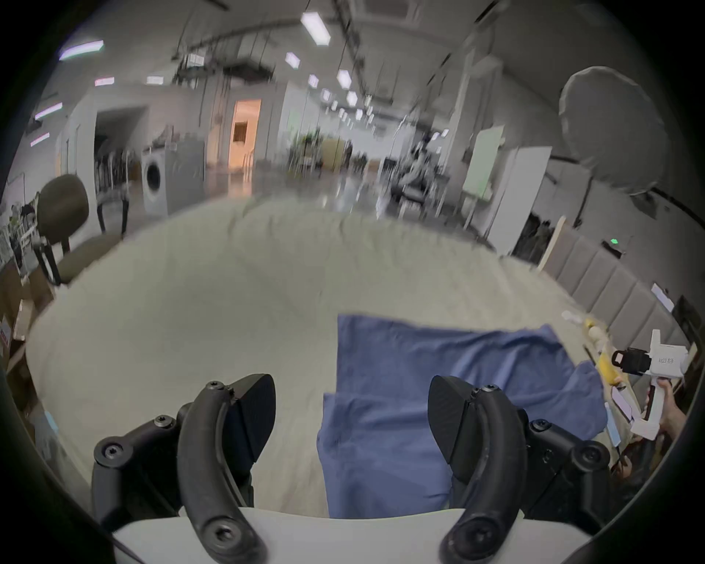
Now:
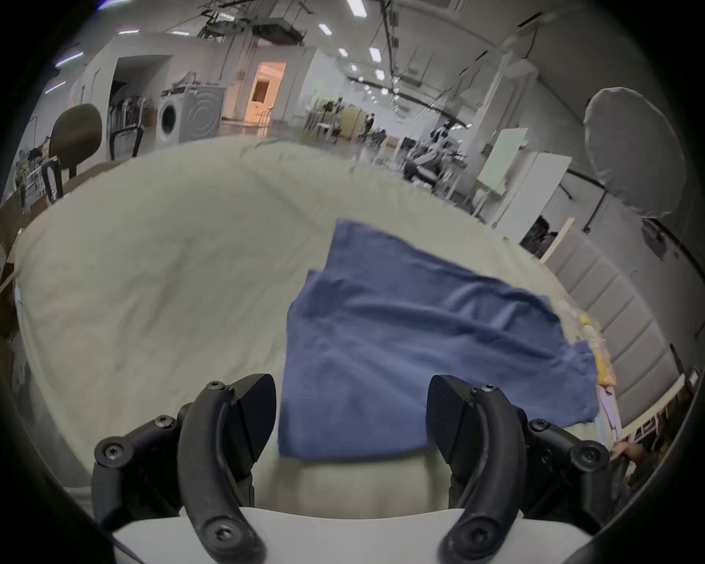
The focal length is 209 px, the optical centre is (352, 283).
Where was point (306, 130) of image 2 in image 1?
[289, 168]
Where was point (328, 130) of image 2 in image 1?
[311, 165]
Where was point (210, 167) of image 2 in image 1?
[203, 256]
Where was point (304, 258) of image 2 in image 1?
[316, 371]
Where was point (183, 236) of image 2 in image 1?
[201, 362]
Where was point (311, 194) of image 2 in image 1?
[308, 279]
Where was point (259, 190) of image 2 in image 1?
[257, 286]
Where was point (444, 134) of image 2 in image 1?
[423, 150]
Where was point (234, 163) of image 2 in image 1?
[225, 246]
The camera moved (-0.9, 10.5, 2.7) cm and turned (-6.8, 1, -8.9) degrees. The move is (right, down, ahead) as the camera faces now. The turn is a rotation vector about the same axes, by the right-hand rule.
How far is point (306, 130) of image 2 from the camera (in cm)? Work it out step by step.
In image 1: (289, 168)
Lens distortion: too large to triangulate
Depth ≈ 475.9 cm
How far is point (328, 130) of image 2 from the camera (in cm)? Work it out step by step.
In image 1: (311, 165)
Lens distortion: too large to triangulate
Depth ≈ 448.6 cm
